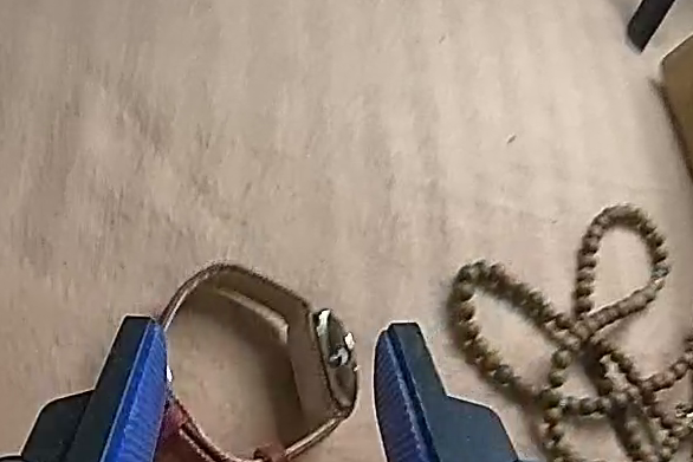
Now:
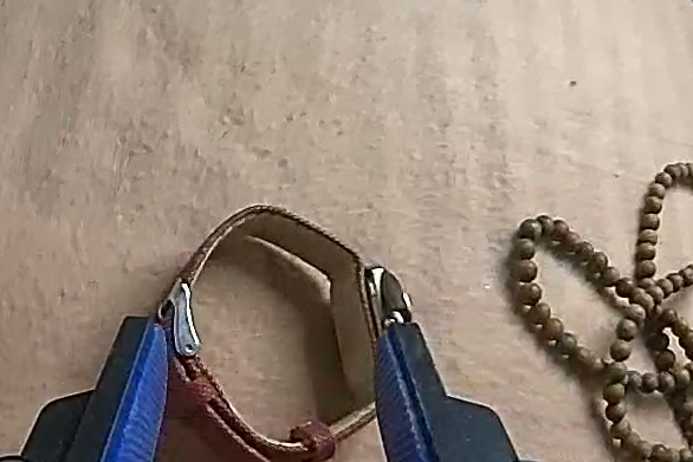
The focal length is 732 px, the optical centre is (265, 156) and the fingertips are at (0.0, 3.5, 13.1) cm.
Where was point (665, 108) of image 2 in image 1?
[604, 155]
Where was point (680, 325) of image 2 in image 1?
[616, 353]
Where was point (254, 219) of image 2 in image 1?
[218, 274]
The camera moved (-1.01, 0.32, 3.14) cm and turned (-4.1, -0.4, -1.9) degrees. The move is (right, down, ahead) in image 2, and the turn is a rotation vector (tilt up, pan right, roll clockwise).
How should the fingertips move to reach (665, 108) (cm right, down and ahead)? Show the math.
Match in image 1: (604, 155)
Lens distortion: too large to triangulate
Depth: about 26.0 cm
Right of the camera: about 15.9 cm
Down from the camera: about -1.9 cm
Offset = (right, down, depth) - fingertips = (15.9, -1.9, 26.0) - (0.0, 3.5, 13.1) = (15.9, -5.4, 12.9) cm
Would closing now pinch that exact spot? no
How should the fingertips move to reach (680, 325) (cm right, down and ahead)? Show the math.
Match in image 1: (616, 353)
Lens distortion: too large to triangulate
Depth: about 20.6 cm
Right of the camera: about 13.5 cm
Down from the camera: about 5.5 cm
Offset = (right, down, depth) - fingertips = (13.5, 5.5, 20.6) - (0.0, 3.5, 13.1) = (13.5, 2.0, 7.5) cm
Would closing now pinch that exact spot? no
